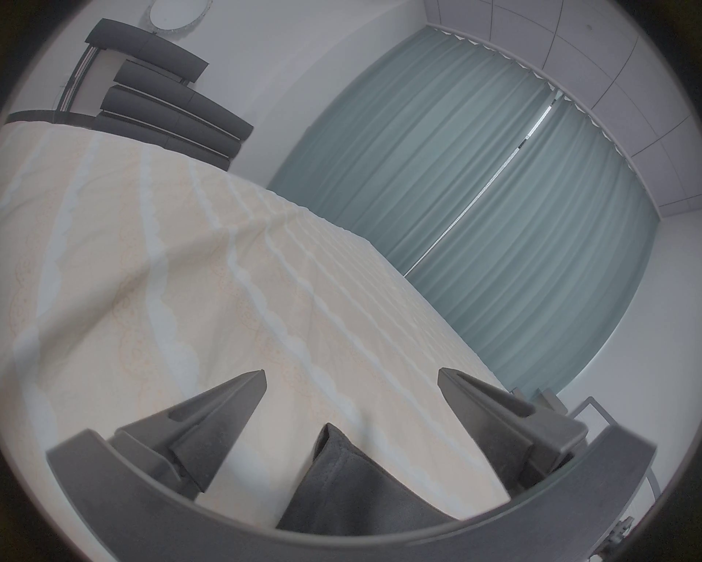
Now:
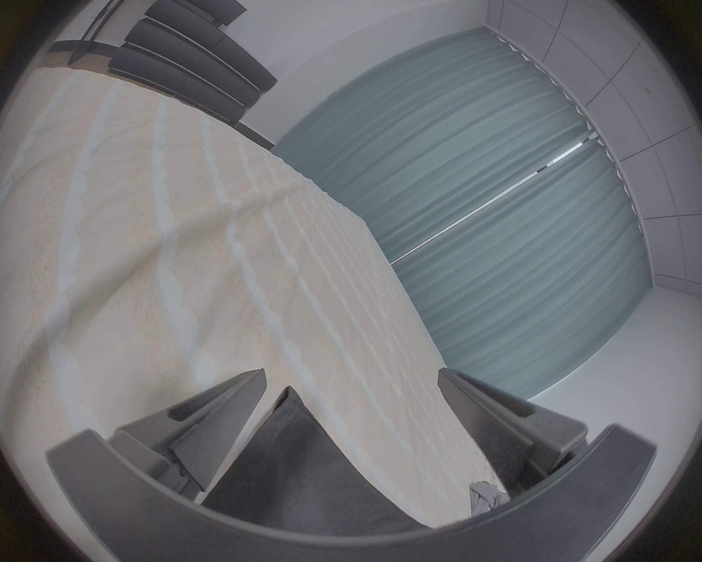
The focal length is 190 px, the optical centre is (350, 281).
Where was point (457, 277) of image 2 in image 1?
[473, 274]
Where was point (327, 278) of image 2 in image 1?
[345, 296]
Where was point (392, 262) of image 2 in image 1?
[405, 275]
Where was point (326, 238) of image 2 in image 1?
[335, 258]
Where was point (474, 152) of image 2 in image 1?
[454, 147]
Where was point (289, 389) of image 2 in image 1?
[328, 427]
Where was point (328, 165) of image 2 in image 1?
[320, 197]
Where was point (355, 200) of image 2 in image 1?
[353, 223]
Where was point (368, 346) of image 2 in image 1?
[406, 360]
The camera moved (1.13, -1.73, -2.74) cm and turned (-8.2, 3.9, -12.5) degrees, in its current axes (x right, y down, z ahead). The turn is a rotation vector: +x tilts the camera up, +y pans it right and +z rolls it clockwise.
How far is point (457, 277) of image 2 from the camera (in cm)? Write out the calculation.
Same point in image 1: (473, 274)
Lens distortion: too large to triangulate
Depth ≈ 123.0 cm
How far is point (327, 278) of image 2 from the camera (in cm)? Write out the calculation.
Same point in image 1: (345, 296)
Lens distortion: small
Corrected for the turn = (345, 296) rotated by (8.2, -3.9, 12.5) degrees = (332, 266)
Parallax in y = 266 − 278 = -12 px
Pixels from centre = 266 − 281 = -15 px
Depth = (focal length × move down − pixels from centre × move ahead) / parallax = (190 × (-1.73) − (-15) × (-2.74)) / (-12) = (-328.7 − 41.1) / (-12) = -369.8 / (-12) = 30.8 cm
